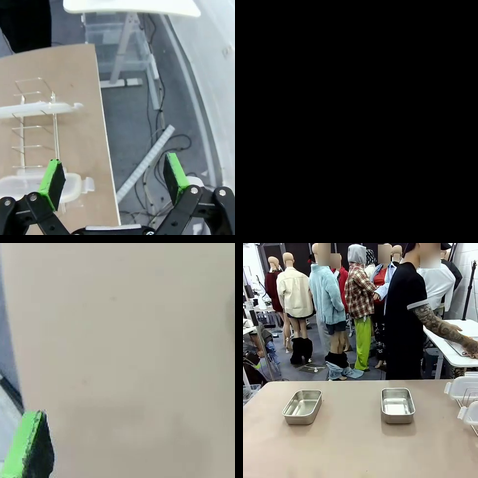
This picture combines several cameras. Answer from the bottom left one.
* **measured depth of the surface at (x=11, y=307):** 47 cm
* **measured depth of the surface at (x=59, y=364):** 44 cm
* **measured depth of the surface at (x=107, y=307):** 43 cm
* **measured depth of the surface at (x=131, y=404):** 42 cm
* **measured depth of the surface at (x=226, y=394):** 39 cm
